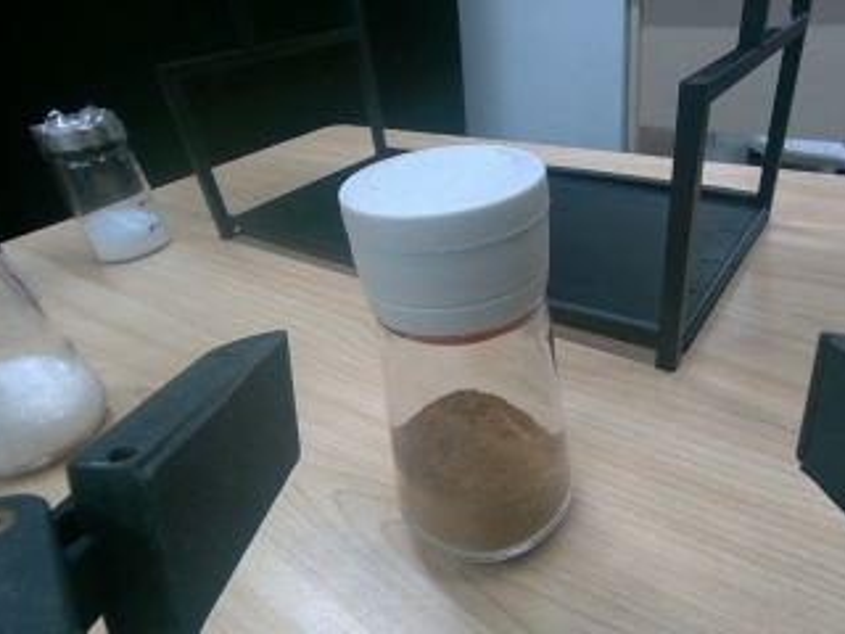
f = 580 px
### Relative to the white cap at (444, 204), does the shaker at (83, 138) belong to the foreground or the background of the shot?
the background

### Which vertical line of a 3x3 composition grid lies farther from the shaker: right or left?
right

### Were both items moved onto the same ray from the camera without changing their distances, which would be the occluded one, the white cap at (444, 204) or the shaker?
the shaker

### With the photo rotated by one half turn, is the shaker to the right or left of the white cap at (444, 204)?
right

